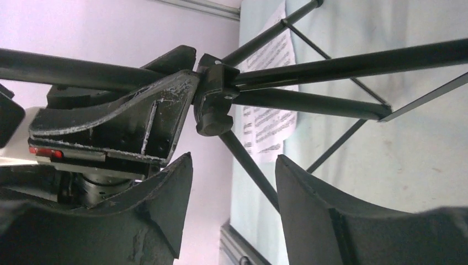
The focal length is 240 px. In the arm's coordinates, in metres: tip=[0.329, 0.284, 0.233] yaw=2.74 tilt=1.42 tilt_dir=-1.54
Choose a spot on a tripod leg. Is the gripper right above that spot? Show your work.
Tripod leg: at (250, 47)
Where the gripper would land: (447, 168)
Gap right in the image: about -0.065 m
Gap up in the image: about 0.128 m
Image right, in the arm's axes = (cos(yaw), sin(yaw)) = (cos(2.74), sin(2.74)) = (-0.920, 0.391)
Image up, in the arm's axes = (-sin(yaw), cos(yaw)) = (-0.391, -0.920)
Move = gap right * image right + gap up * image up = -0.065 * (-0.920, 0.391) + 0.128 * (-0.391, -0.920) = (0.010, -0.143) m
Target = tip + move = (0.329, 0.284) + (0.010, -0.143) = (0.339, 0.141) m
Distance to move = sqrt(0.010^2 + (-0.143)^2) = 0.143 m
Lined up (within 0.02 m)? 0.143 >= 0.02, so no
